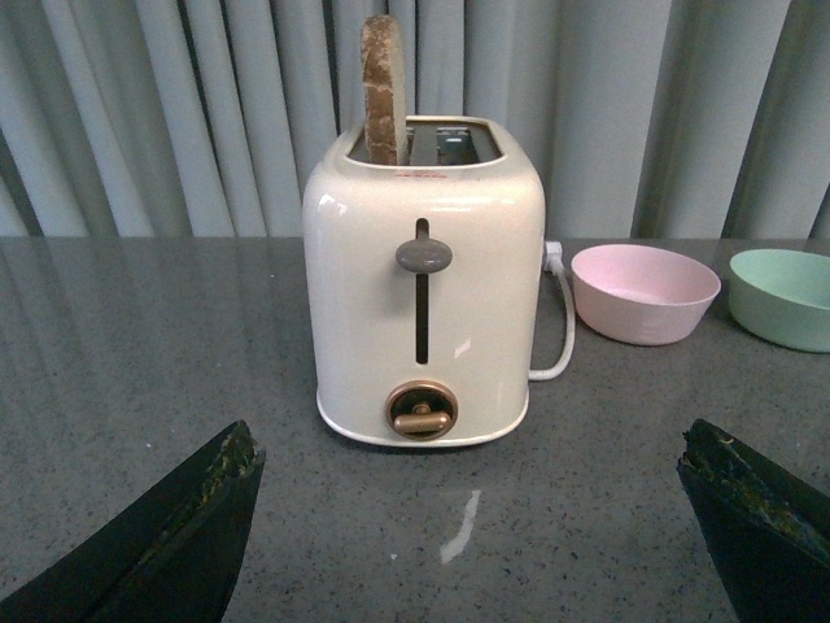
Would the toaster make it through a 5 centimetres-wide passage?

No

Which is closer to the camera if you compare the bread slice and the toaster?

toaster

